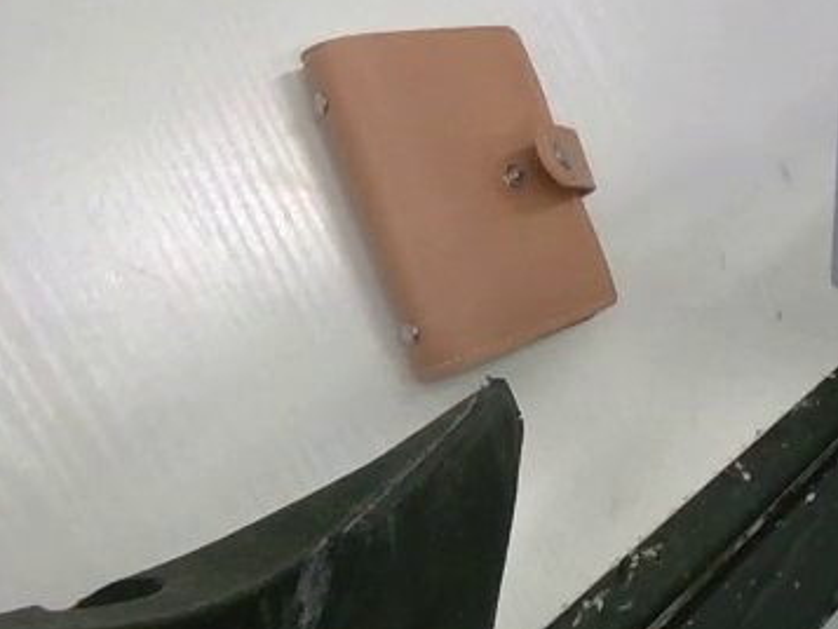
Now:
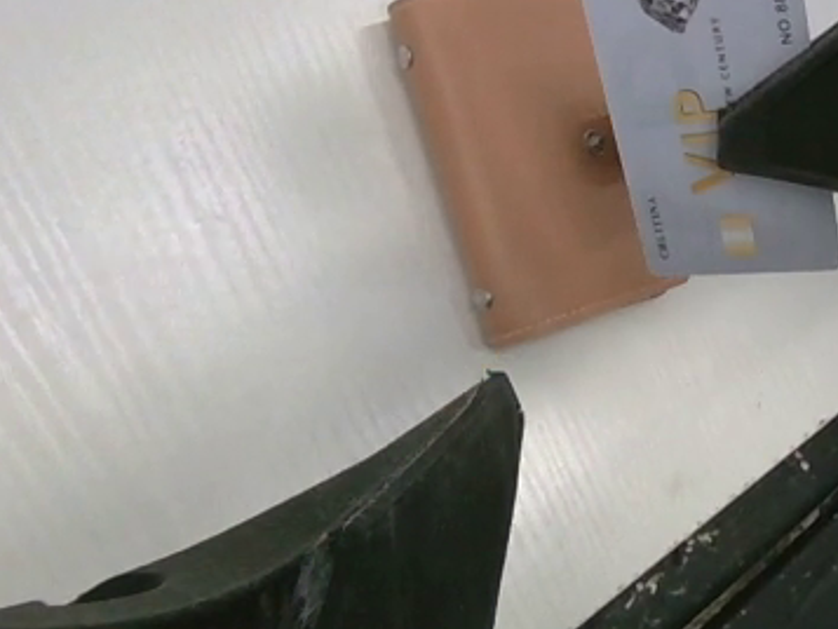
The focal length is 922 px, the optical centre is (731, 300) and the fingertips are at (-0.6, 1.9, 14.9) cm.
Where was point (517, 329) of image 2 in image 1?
[446, 361]
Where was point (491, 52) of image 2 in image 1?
[412, 94]
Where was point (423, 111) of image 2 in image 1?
[341, 155]
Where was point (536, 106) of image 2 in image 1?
[459, 144]
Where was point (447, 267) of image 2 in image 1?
[370, 305]
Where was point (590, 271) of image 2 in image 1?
[517, 300]
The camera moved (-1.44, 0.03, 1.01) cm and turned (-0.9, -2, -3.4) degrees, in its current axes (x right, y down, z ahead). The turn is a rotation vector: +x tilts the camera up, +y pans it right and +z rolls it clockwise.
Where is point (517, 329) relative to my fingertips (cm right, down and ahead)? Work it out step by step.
In image 1: (446, 361)
Lens distortion: small
Without the rotation = (446, 361) rotated by (0.9, 2, 3.4) degrees = (478, 330)
Shift in x = 478 - 517 = -39 px
Pixels from centre = 478 - 731 = -253 px
Depth = (focal length * move right - pixels from centre * move ahead) / shift = (922 * (-1.44) - (-253) * 1.01) / (-39) = (-1327.68 - (-255.53)) / (-39) = -1072.15 / (-39) = 27.5 cm
Right of the camera = (x - centre x) * depth / focal length = (517 - 731) * 27.5 / 922 = -6.4 cm
Down from the camera = (y - centre y) * depth / focal length = (329 - 300) * 27.5 / 922 = 0.9 cm
From the fingertips = (right, down, depth) - fingertips = (-6.4, 0.9, 27.5) - (-0.6, 1.9, 14.9) = (-5.8, -1.0, 12.6) cm
Between the fingers? no
